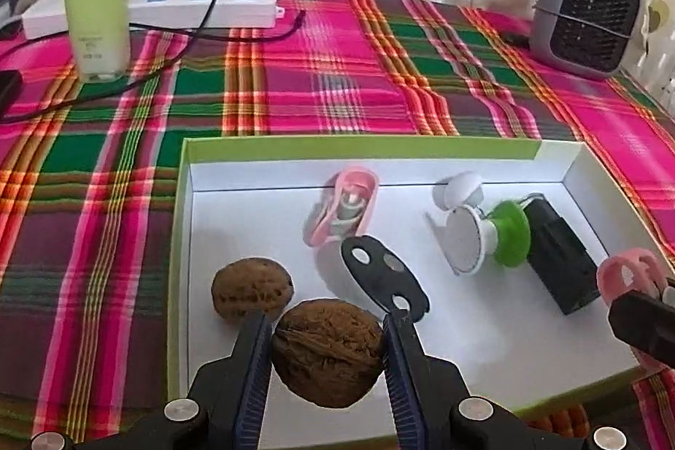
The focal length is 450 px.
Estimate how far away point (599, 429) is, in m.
0.07
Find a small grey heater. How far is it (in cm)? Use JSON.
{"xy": [589, 15], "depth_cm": 36.4}
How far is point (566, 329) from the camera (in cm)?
19.4
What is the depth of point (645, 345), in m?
0.12
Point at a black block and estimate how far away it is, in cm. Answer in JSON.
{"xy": [559, 257], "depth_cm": 20.4}
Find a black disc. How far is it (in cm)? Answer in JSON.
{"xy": [385, 278], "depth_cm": 18.3}
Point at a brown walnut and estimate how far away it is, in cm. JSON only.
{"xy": [328, 352], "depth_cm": 10.6}
